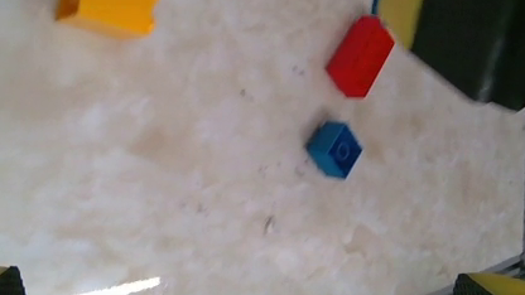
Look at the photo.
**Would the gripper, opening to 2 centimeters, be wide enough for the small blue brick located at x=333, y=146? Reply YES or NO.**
NO.

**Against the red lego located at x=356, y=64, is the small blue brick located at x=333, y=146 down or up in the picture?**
Down.

